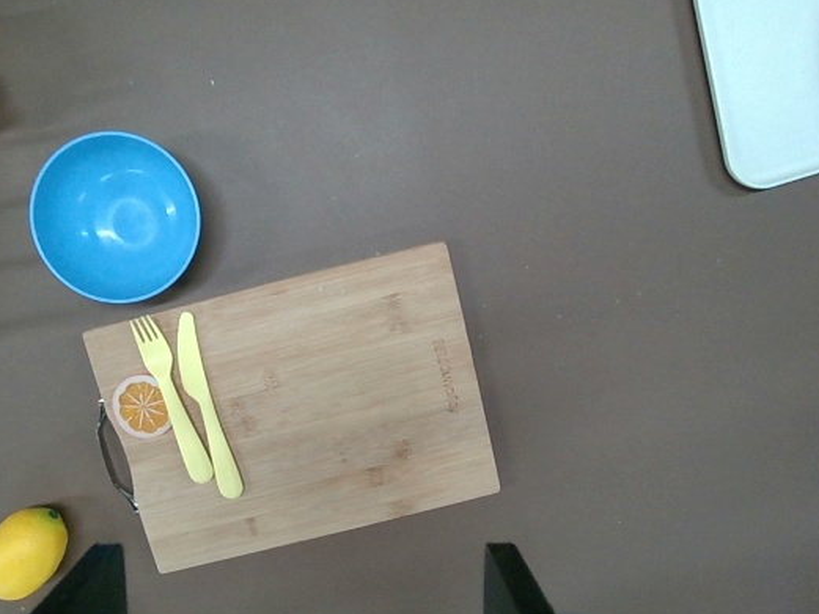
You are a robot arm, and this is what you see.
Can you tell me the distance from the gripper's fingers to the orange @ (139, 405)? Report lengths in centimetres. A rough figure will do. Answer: 41 cm
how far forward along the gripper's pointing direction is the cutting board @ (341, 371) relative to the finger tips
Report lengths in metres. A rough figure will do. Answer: 0.38 m
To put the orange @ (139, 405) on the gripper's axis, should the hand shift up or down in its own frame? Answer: down
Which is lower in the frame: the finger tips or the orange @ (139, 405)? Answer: the finger tips
